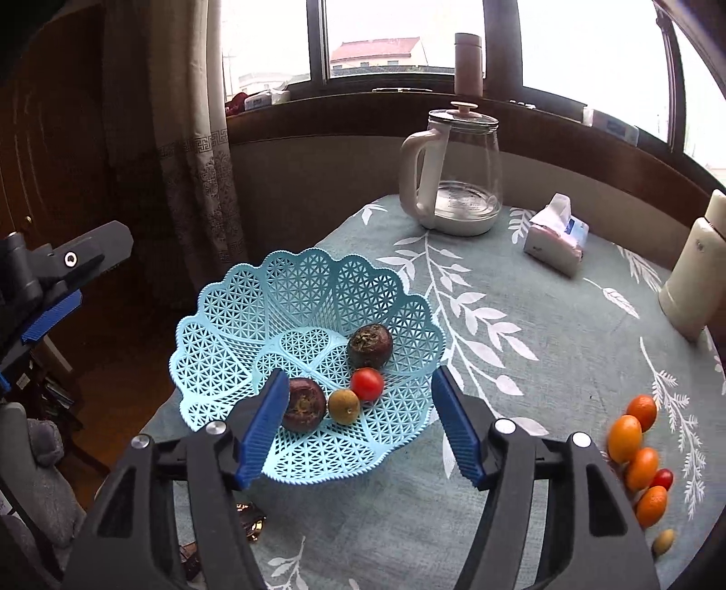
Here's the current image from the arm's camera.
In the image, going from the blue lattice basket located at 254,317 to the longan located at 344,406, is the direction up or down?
Down.

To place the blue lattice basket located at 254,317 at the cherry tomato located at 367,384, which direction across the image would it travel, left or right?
Right.

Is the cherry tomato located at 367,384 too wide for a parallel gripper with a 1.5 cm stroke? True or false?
True.

